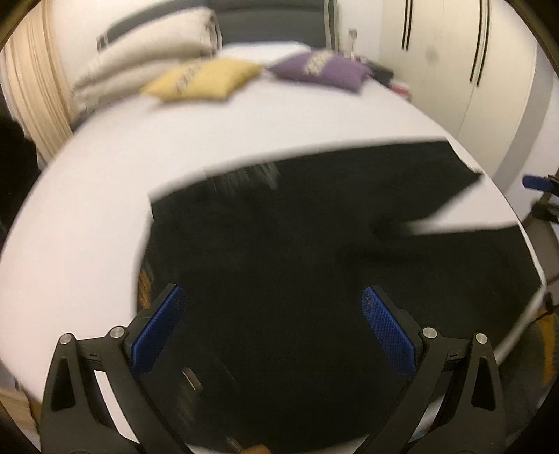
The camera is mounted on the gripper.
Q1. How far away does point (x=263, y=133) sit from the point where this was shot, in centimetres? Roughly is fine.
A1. 50cm

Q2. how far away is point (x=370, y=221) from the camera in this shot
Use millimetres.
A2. 267mm

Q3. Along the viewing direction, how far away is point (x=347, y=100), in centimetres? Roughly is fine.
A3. 65cm

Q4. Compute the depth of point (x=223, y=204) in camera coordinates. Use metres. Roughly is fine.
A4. 0.29m

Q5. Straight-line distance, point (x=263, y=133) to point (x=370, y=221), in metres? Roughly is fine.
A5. 0.36m

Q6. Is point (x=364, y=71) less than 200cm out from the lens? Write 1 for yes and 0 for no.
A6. 1

